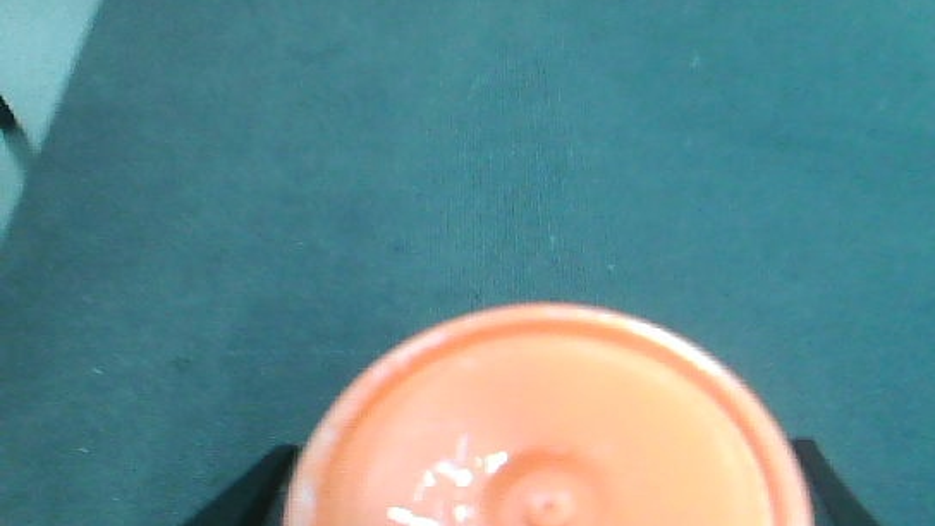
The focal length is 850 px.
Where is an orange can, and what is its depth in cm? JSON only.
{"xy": [547, 507], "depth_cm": 8.5}
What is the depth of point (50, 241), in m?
0.509
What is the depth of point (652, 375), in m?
0.094
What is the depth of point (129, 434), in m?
0.431
